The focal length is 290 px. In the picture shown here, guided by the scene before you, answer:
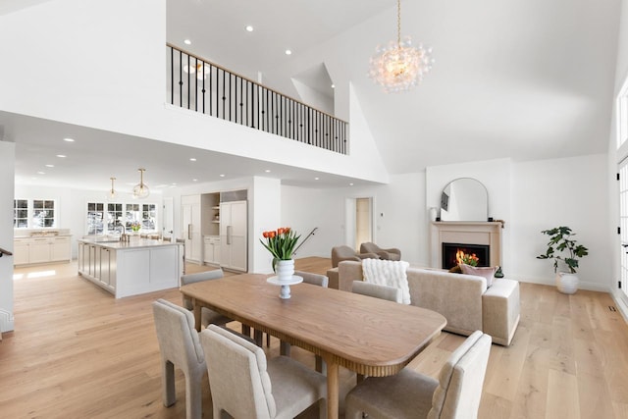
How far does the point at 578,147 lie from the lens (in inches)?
217

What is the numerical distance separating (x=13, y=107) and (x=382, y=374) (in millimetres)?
3566

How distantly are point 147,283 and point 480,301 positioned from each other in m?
5.39

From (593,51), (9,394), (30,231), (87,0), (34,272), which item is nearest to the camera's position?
(9,394)

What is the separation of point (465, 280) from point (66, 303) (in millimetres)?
5879

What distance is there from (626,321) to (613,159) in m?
2.50

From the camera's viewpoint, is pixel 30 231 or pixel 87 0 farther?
pixel 30 231

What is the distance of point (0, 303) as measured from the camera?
3463 mm

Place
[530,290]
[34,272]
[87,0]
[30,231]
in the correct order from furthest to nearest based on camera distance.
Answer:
[30,231], [34,272], [530,290], [87,0]

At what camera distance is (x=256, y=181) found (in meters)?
6.52

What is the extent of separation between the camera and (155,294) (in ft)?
17.0

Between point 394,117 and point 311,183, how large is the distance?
9.39 ft

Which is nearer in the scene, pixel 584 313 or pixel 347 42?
pixel 584 313

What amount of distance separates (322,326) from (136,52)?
11.5 ft

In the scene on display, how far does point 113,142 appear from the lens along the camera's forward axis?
3.46 m

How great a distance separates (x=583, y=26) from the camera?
392 cm

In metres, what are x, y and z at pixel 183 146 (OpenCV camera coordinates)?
(-1.67, -0.80, 3.68)

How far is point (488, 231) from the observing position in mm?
6387

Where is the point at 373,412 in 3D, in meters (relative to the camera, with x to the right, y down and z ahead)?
(0.29, 1.00, 1.42)

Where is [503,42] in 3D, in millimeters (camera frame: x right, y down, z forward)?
(2948, -2590, 4477)

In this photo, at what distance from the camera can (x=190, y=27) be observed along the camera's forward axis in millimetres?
5488

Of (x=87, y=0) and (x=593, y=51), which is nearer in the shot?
(x=87, y=0)

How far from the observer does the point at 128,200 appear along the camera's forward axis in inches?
420
